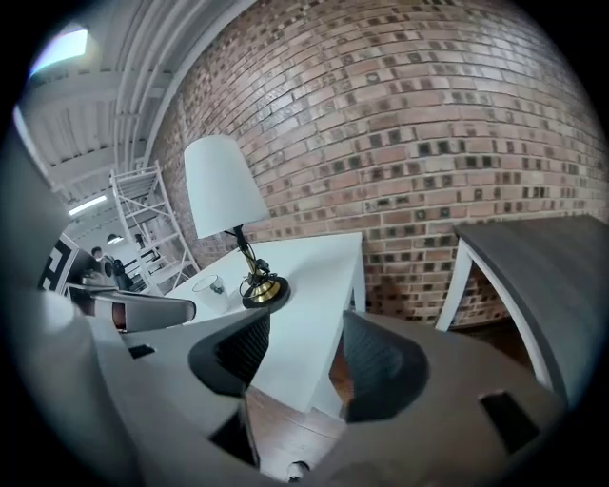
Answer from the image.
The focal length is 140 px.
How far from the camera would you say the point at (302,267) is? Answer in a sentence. The camera is 46.4 cm from the point at (302,267).
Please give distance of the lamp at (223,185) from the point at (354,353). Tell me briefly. 28.1 cm
